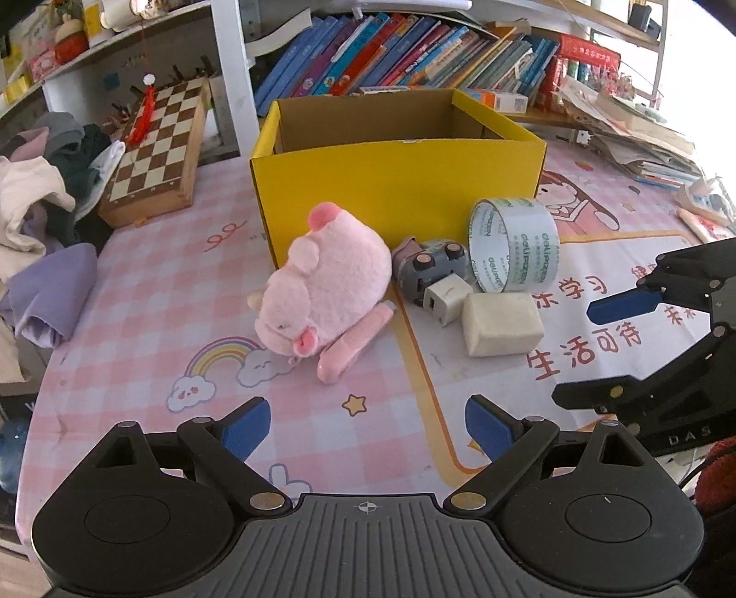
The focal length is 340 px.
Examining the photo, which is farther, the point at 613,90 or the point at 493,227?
the point at 613,90

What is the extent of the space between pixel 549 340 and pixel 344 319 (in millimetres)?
164

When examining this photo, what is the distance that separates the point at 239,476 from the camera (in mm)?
67

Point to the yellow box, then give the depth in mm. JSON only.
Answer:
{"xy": [400, 184], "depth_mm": 249}

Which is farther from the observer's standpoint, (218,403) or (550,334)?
(550,334)

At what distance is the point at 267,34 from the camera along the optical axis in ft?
1.318

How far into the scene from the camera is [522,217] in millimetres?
223

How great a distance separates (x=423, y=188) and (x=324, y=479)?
22.0 cm

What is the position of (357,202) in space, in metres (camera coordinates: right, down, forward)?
(-0.009, -0.089, 0.256)

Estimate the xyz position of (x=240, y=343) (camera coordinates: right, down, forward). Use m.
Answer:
(-0.101, 0.021, 0.258)

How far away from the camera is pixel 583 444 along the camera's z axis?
0.253ft

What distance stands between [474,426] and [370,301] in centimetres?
12.7

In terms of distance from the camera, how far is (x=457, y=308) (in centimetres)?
24.9

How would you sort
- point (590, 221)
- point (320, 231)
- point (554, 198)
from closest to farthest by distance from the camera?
point (320, 231)
point (590, 221)
point (554, 198)

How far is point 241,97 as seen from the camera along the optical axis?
0.443m

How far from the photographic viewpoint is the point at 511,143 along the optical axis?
232 mm

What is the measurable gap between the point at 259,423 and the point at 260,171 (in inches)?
7.09

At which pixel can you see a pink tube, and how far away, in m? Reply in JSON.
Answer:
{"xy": [357, 343], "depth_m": 0.227}

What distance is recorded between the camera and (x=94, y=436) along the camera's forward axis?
7.80 inches
